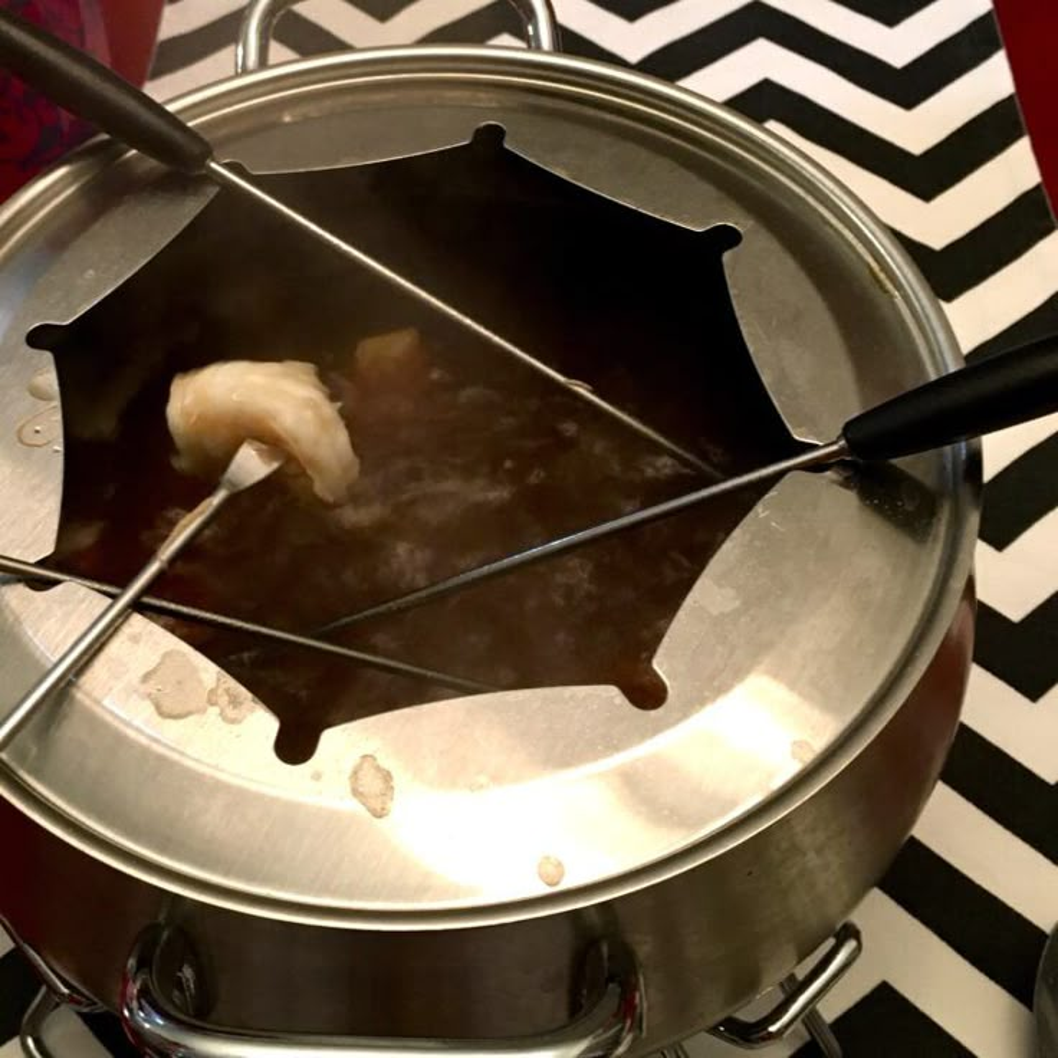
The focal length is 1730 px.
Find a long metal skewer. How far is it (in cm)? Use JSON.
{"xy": [590, 535], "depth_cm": 32.8}
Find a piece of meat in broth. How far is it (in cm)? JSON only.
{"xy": [262, 420], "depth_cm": 35.0}
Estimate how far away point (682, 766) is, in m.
0.310
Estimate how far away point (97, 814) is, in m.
0.307
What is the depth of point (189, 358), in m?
0.382
